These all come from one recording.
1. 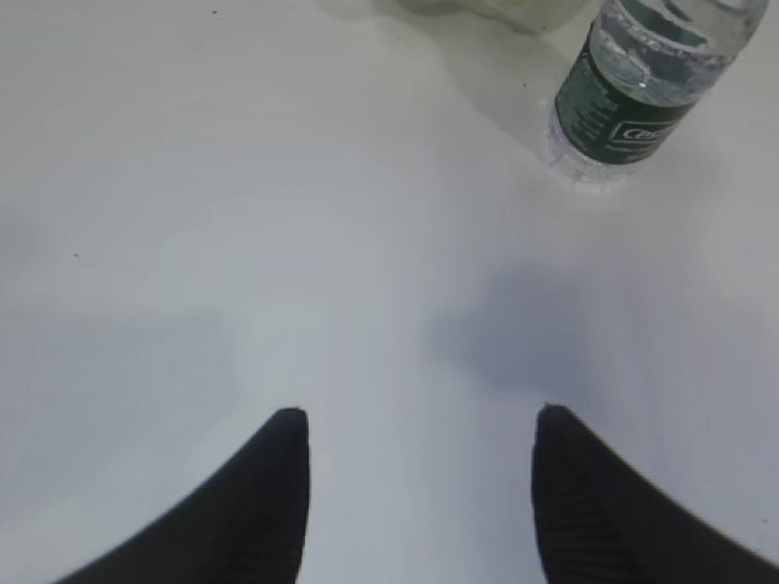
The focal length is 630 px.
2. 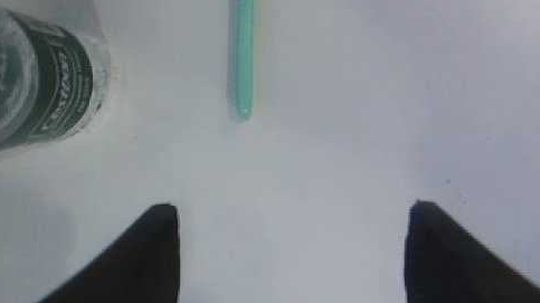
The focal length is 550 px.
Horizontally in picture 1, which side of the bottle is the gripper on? left
